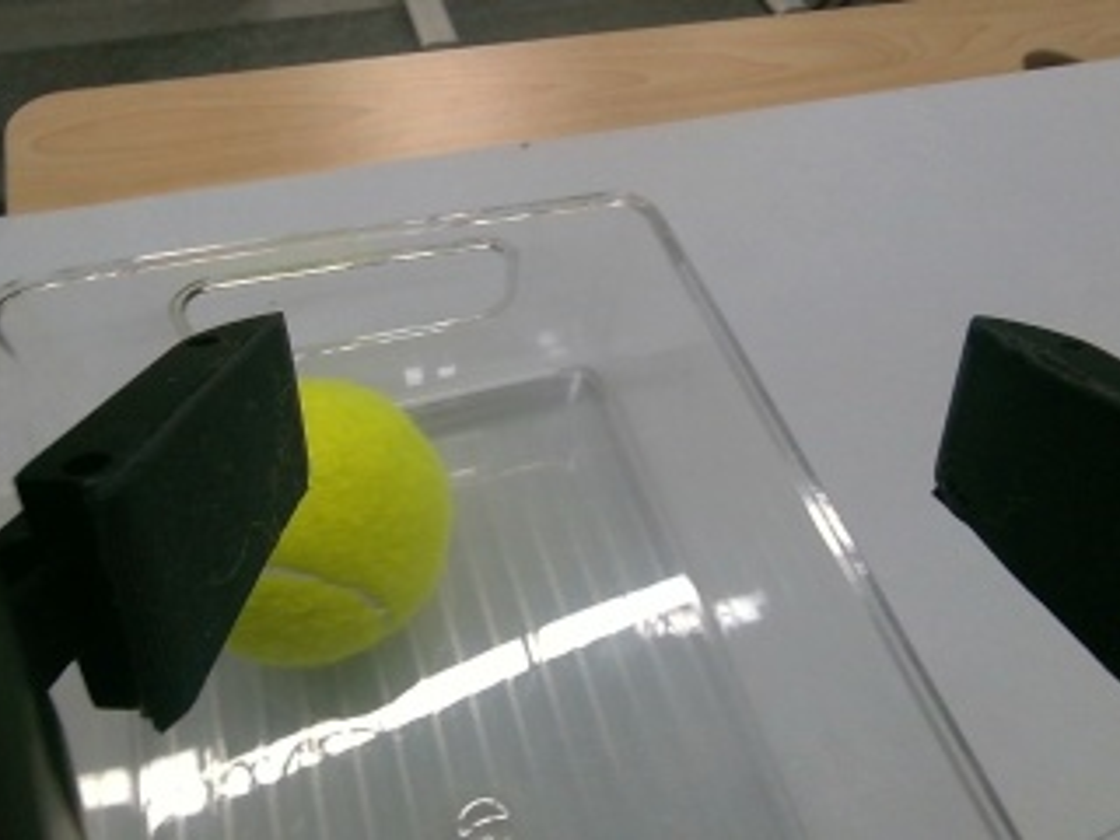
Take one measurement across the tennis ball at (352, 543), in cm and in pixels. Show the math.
True size ≈ 6.3 cm
Opposite edges: (319, 664), (391, 404)
Apparent size = sqrt((391 - 319)^2 + (664 - 404)^2) = 270 px
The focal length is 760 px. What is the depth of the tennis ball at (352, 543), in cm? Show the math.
Depth = focal length * true size / apparent size = 760 * 6.3 / 270 = 17.7 cm
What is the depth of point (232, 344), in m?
0.085
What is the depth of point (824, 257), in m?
0.309
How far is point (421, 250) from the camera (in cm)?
19.1
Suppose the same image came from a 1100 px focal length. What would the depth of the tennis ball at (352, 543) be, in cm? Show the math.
Depth = focal length * true size / apparent size = 1100 * 6.3 / 270 = 25.7 cm
